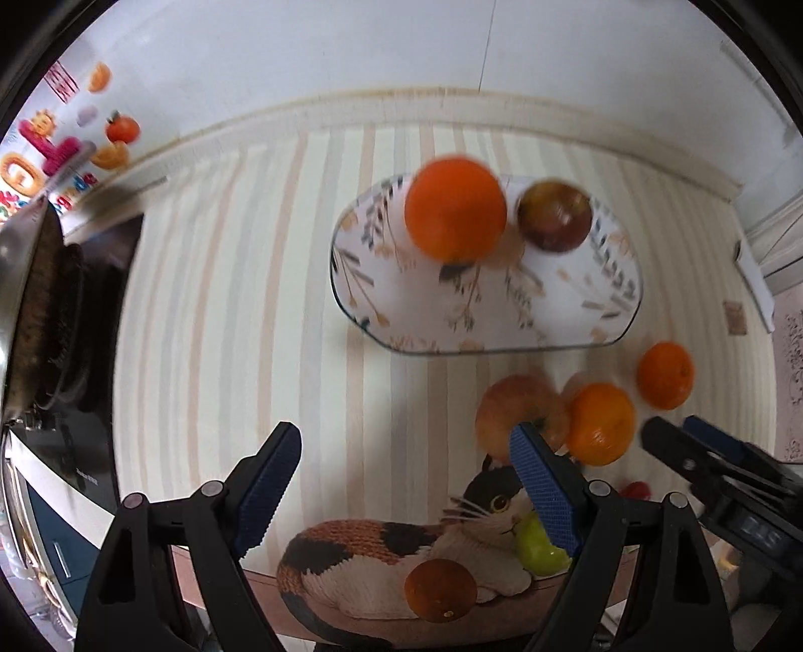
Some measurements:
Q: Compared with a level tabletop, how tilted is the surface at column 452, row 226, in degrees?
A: 43
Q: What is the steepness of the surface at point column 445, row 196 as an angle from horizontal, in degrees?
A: 28
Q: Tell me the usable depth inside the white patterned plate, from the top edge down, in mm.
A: 21
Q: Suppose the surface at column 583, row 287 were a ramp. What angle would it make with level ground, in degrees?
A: 2
